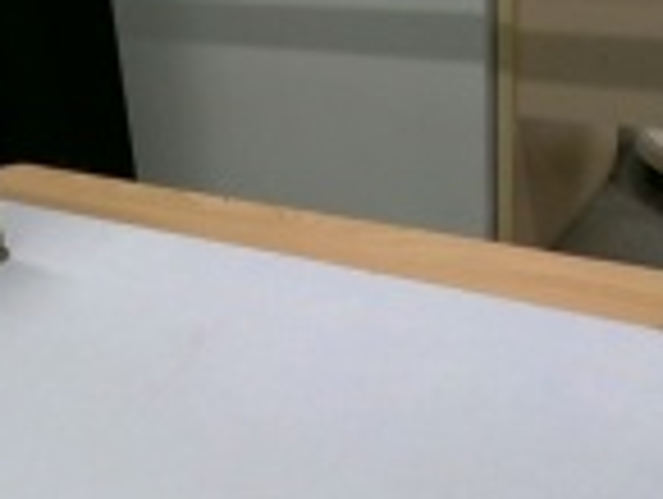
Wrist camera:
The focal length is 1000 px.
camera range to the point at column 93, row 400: 44.9 cm
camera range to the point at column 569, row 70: 155.9 cm
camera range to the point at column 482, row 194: 166.0 cm
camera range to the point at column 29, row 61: 157.6 cm
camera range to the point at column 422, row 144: 168.3 cm
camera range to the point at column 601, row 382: 43.2 cm
